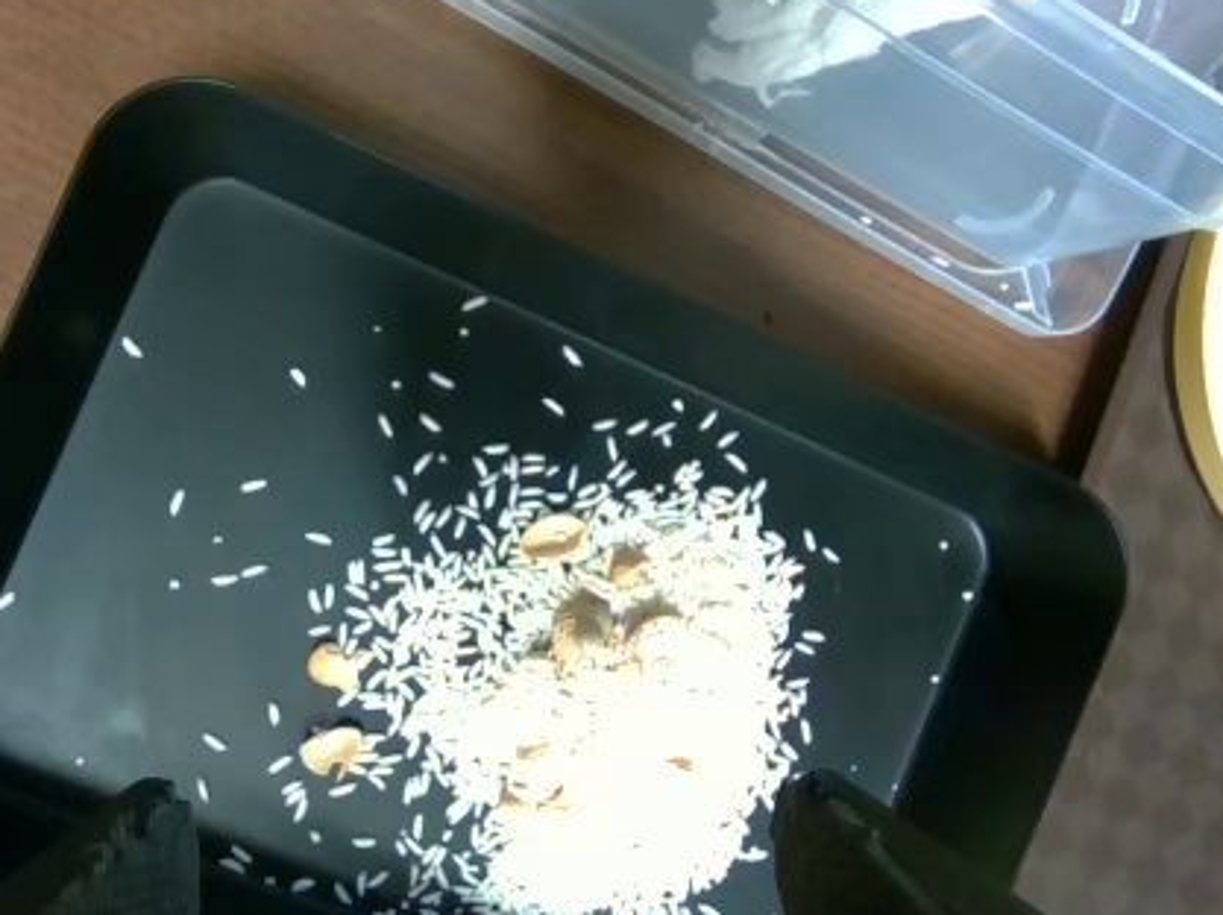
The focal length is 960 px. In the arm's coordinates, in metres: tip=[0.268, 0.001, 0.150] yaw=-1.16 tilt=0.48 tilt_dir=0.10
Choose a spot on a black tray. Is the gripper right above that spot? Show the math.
Black tray: at (42, 702)
Where the gripper would land: (379, 617)
Gap right in the image ≈ -0.085 m
Gap up in the image ≈ -0.021 m
Image right, in the arm's axes = (cos(yaw), sin(yaw)) = (cos(-1.16), sin(-1.16)) = (0.399, -0.917)
Image up, in the arm's axes = (-sin(yaw), cos(yaw)) = (0.917, 0.399)
Move = gap right × image right + gap up × image up = -0.085 × (0.399, -0.917) + (-0.021) × (0.917, 0.399) = (-0.053, 0.070) m
New position = tip + move = (0.268, 0.001) + (-0.053, 0.070) = (0.215, 0.071) m
Distance to move = √((-0.053)² + 0.070²) = 0.088 m
Lined up (within 0.02 m)? 0.088 ≥ 0.02, so no
